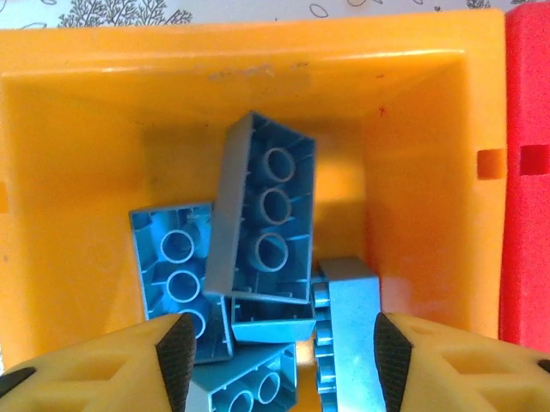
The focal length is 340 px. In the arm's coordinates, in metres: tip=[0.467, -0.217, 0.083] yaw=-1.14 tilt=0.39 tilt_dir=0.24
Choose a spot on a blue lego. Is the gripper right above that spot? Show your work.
Blue lego: at (260, 249)
Where the gripper would land: (278, 297)
Offset right in the image ≈ -0.005 m
Offset up in the image ≈ 0.017 m
Image right, in the arm's axes = (cos(yaw), sin(yaw)) = (cos(-1.14), sin(-1.14)) = (0.418, -0.909)
Image up, in the arm's axes = (-sin(yaw), cos(yaw)) = (0.909, 0.418)
Move = offset right × image right + offset up × image up = -0.005 × (0.418, -0.909) + 0.017 × (0.909, 0.418) = (0.013, 0.012) m
New position = tip + move = (0.467, -0.217) + (0.013, 0.012) = (0.480, -0.205) m
Length of the move = √(0.013² + 0.012²) = 0.018 m
Lined up (within 0.02 m)? 0.018 < 0.02, so yes
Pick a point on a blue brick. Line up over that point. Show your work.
Blue brick: at (346, 289)
Where the gripper would land: (278, 297)
Offset right in the image ≈ 0.025 m
Offset up in the image ≈ 0.002 m
Image right, in the arm's axes = (cos(yaw), sin(yaw)) = (cos(-1.14), sin(-1.14)) = (0.418, -0.909)
Image up, in the arm's axes = (-sin(yaw), cos(yaw)) = (0.909, 0.418)
Move = offset right × image right + offset up × image up = 0.025 × (0.418, -0.909) + 0.002 × (0.909, 0.418) = (0.012, -0.022) m
New position = tip + move = (0.467, -0.217) + (0.012, -0.022) = (0.479, -0.239) m
Length of the move = √(0.012² + (-0.022)²) = 0.025 m
Lined up before the move (within 0.02 m)? 0.025 ≥ 0.02, so no
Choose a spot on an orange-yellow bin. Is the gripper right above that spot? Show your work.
Orange-yellow bin: at (115, 115)
Where the gripper would land: (278, 297)
Offset right in the image ≈ -0.055 m
Offset up in the image ≈ 0.066 m
Image right, in the arm's axes = (cos(yaw), sin(yaw)) = (cos(-1.14), sin(-1.14)) = (0.418, -0.909)
Image up, in the arm's axes = (-sin(yaw), cos(yaw)) = (0.909, 0.418)
Move = offset right × image right + offset up × image up = -0.055 × (0.418, -0.909) + 0.066 × (0.909, 0.418) = (0.037, 0.078) m
New position = tip + move = (0.467, -0.217) + (0.037, 0.078) = (0.504, -0.139) m
Length of the move = √(0.037² + 0.078²) = 0.086 m
Lined up (within 0.02 m)? 0.086 ≥ 0.02, so no
